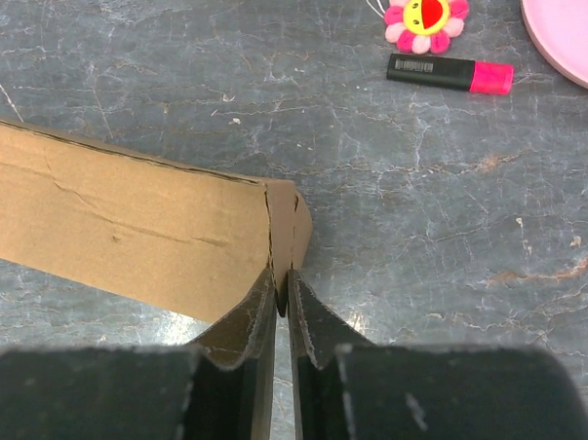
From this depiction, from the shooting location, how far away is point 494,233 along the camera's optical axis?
327 millimetres

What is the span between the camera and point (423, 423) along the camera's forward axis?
0.030 meters

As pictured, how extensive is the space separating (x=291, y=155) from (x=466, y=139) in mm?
157

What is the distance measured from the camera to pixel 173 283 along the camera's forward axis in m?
0.156

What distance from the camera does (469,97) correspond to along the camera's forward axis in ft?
1.134

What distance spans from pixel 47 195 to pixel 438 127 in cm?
30.7

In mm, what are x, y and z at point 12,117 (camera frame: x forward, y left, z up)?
(375, 283, 103)

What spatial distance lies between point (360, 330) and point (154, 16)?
0.363 metres

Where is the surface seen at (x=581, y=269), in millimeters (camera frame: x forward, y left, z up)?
(318, -240, -41)

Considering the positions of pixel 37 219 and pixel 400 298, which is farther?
pixel 400 298

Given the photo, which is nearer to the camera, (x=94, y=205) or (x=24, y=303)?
(x=94, y=205)

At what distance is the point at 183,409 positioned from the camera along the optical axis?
0.105 feet

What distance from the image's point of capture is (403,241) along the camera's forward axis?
33.1 centimetres

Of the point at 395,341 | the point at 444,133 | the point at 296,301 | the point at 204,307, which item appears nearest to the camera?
the point at 296,301

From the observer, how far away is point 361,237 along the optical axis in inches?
13.17

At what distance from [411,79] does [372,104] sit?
4.0 centimetres

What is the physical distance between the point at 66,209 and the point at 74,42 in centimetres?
30.9

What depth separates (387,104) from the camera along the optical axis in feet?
1.149

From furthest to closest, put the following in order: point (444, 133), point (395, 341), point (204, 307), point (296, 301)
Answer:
1. point (444, 133)
2. point (395, 341)
3. point (204, 307)
4. point (296, 301)

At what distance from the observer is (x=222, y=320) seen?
9.4cm

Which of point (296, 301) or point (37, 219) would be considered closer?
point (296, 301)

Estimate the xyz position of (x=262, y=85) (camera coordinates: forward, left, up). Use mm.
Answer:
(361, 30, 128)

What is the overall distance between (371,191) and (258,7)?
0.213 metres
